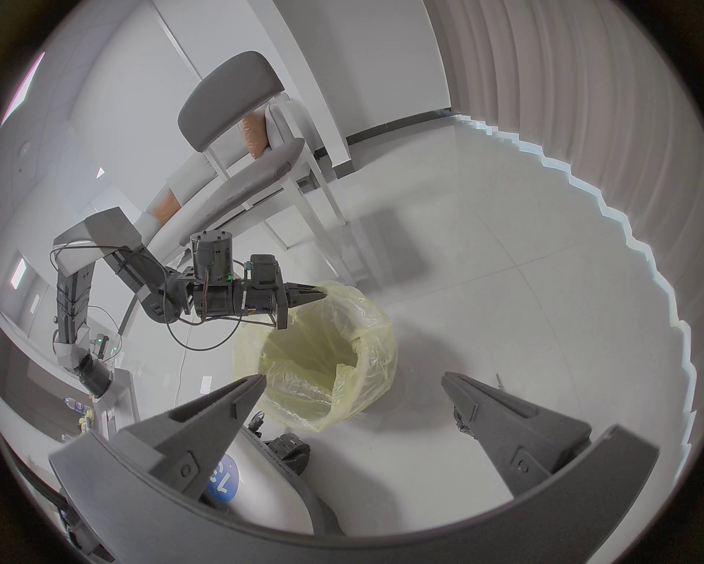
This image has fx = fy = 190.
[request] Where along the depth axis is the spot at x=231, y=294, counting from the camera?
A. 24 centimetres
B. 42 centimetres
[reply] A.
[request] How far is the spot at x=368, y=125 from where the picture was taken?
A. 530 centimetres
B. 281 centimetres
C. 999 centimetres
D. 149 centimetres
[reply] D.
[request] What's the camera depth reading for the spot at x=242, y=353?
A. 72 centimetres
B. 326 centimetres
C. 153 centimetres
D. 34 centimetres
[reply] D.
